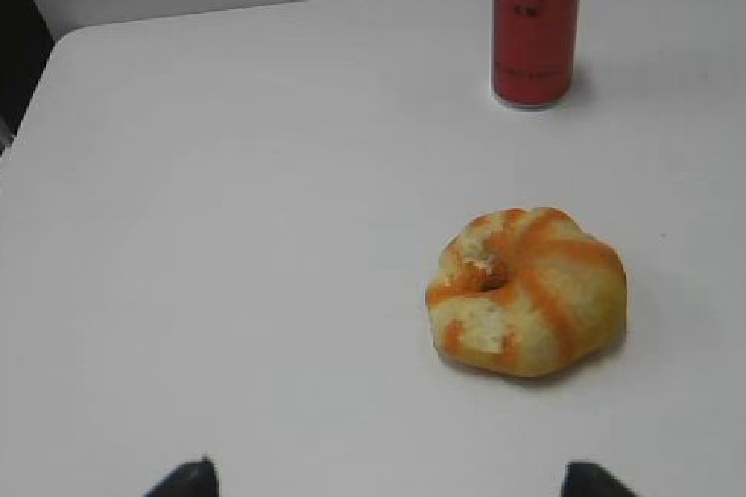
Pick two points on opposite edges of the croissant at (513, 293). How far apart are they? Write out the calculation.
Physical span ≈ 9.2 cm
Edges: (425, 298), (626, 288)
Span in the image = √((626 - 425)² + (298 - 288)²) = 201 px
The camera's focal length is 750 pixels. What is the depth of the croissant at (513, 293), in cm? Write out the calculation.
Depth = focal length × physical span / span in the image = 750 × 9.2 / 201 = 34.3 cm
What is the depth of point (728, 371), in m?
0.358
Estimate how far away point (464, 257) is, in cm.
36.0
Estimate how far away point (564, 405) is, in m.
0.358
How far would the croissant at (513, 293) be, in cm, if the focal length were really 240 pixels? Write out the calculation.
Depth = focal length × physical span / span in the image = 240 × 9.2 / 201 = 11.0 cm
